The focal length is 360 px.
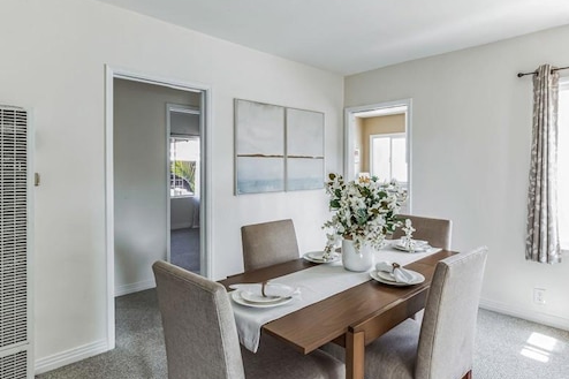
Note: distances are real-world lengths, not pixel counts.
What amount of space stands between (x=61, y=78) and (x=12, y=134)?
0.52 metres

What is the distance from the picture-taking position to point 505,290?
126 inches

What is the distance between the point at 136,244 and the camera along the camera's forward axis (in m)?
3.90

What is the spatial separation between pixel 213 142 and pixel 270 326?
7.08ft

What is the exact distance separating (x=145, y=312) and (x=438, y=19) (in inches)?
138

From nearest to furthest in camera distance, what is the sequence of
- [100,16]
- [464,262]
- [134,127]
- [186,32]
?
[464,262] → [100,16] → [186,32] → [134,127]

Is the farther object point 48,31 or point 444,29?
point 444,29

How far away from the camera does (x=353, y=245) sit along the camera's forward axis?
2.01 meters

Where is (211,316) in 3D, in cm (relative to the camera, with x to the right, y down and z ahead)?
(-24, 41, 119)

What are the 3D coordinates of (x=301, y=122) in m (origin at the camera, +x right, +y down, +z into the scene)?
(0.19, -0.75, 3.98)

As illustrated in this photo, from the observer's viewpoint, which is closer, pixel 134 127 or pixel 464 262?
pixel 464 262

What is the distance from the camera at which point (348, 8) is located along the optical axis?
2.57 metres

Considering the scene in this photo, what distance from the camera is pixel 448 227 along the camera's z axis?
2650mm

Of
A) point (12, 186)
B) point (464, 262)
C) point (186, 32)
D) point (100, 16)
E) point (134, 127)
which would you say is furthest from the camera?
point (134, 127)

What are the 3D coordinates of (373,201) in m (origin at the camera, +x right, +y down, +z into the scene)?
(0.48, 0.06, 1.93)

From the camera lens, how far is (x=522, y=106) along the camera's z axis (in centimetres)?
303

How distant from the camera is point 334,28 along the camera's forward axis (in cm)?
294

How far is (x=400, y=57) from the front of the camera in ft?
12.0

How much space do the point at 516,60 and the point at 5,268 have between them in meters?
4.06

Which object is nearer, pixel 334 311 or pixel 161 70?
pixel 334 311

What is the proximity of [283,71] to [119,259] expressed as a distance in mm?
2615

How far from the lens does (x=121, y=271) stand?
12.5 feet

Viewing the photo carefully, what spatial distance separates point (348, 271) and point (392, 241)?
0.81 meters
